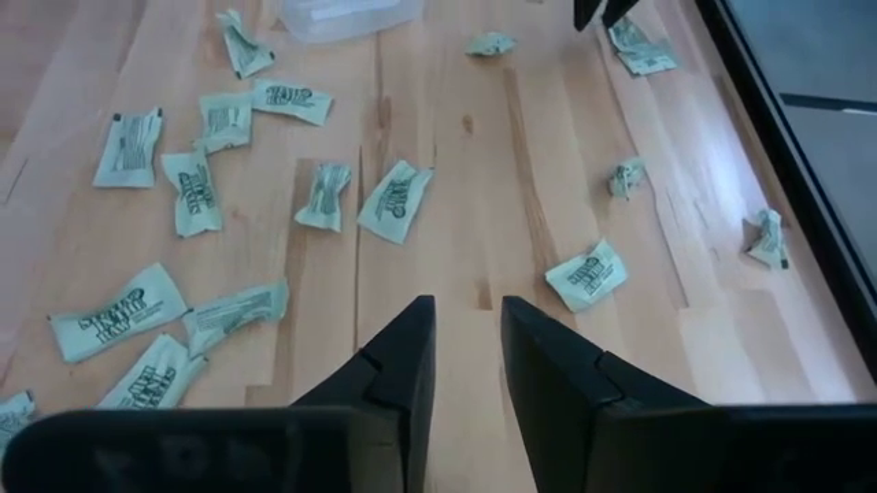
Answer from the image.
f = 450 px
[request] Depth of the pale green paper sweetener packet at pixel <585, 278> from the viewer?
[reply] It's 30.5 cm away.
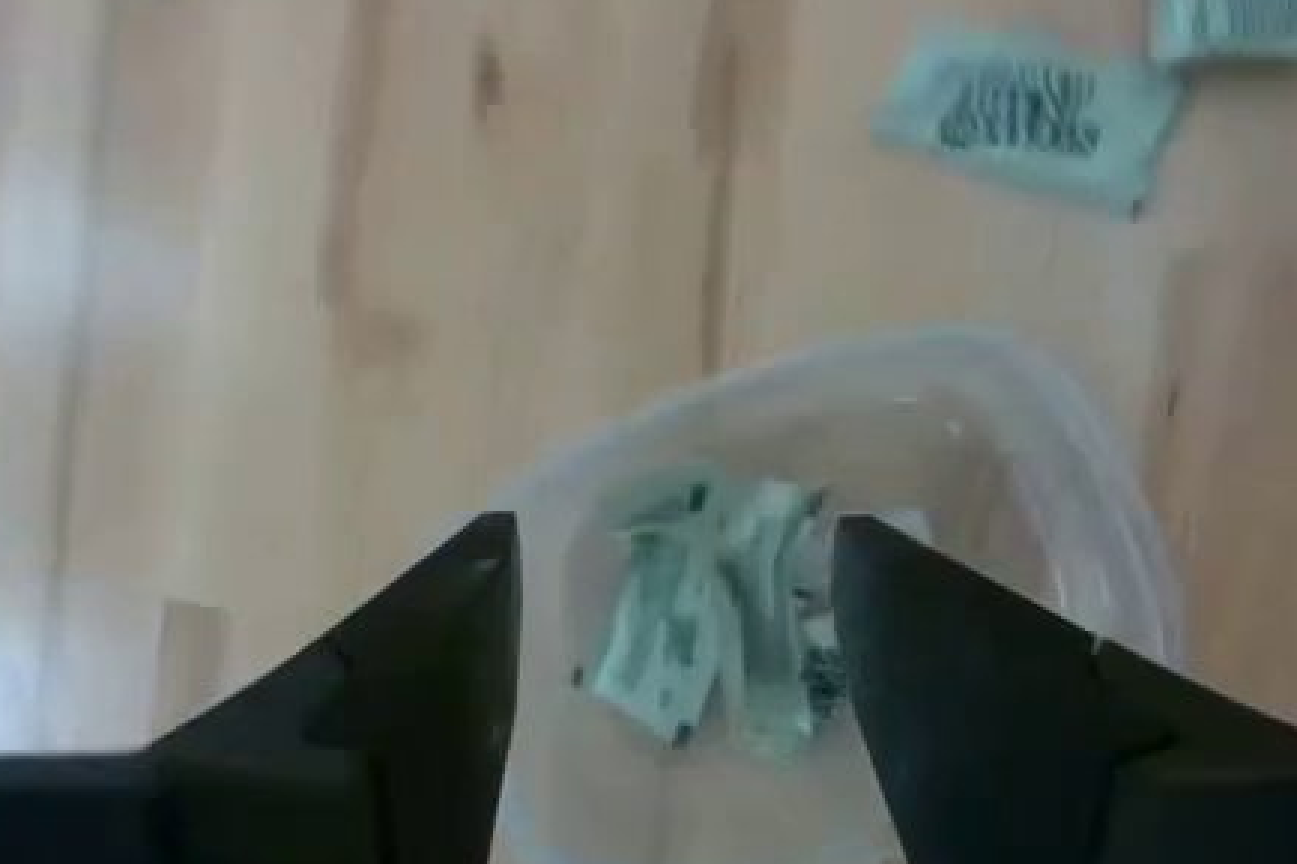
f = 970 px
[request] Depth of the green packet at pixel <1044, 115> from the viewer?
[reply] It's 21.5 cm away.
